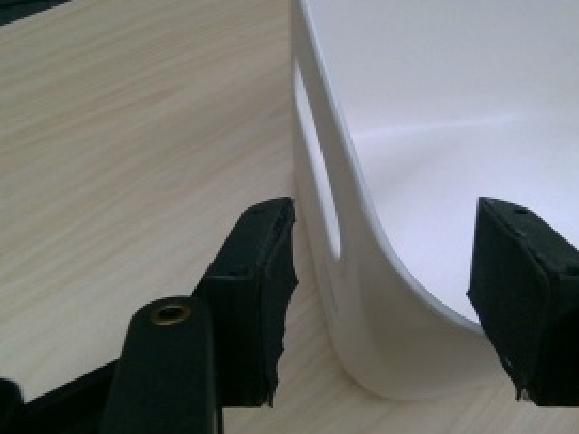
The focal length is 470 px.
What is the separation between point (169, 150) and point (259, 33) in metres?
0.12

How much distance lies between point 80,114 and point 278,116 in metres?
0.12

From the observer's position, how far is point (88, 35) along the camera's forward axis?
13.34 inches

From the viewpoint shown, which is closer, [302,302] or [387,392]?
[387,392]

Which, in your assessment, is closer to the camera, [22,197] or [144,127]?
[22,197]

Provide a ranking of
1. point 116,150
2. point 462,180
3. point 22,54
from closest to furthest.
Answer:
point 462,180
point 116,150
point 22,54

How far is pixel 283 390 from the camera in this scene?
22.5 centimetres

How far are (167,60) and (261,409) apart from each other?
0.771ft

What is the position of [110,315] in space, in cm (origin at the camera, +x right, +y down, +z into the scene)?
(-8.9, 4.9, 24.5)

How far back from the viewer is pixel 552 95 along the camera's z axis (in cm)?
28.3

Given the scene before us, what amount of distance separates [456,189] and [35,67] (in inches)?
11.15

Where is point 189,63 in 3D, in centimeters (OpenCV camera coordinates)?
(-6.8, -10.6, 32.8)

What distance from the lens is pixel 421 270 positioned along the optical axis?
0.25 meters

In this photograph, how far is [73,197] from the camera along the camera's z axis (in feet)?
0.91

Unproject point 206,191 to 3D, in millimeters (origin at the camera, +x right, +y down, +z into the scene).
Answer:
(-47, -15, 278)

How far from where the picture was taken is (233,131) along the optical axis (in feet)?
0.98

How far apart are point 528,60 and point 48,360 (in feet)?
1.01

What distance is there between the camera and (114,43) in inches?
13.21

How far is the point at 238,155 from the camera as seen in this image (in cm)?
29.1

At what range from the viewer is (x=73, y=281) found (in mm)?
254

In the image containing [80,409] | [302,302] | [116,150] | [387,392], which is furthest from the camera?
[116,150]

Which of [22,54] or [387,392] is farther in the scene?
[22,54]

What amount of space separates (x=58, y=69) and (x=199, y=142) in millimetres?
112
